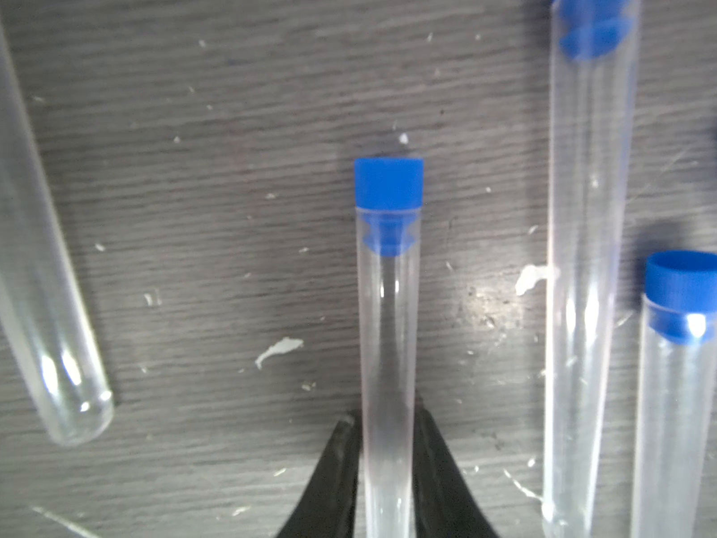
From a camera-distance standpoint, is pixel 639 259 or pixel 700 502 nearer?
pixel 639 259

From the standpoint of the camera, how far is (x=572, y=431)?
92mm

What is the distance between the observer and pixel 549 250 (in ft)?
0.25

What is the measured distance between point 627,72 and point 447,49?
0.135ft

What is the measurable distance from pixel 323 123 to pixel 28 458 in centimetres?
13.7

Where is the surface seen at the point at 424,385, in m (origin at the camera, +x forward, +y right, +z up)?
(0.090, 0.020, -0.033)

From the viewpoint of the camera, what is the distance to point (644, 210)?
0.07 m

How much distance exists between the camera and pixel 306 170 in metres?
0.07

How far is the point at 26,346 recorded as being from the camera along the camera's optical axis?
0.302 ft

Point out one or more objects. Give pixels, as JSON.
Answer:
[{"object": "capped tube", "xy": [387, 326]}]

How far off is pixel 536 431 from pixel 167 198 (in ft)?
0.41

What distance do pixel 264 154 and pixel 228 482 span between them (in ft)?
0.33

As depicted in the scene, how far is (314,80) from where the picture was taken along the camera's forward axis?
0.07 metres

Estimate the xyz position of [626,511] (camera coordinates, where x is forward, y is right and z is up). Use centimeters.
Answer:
(10.2, 9.5, -8.0)

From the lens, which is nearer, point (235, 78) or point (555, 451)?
point (235, 78)

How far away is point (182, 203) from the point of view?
0.254 feet

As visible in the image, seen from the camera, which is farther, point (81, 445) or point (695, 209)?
point (81, 445)

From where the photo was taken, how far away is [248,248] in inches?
3.16
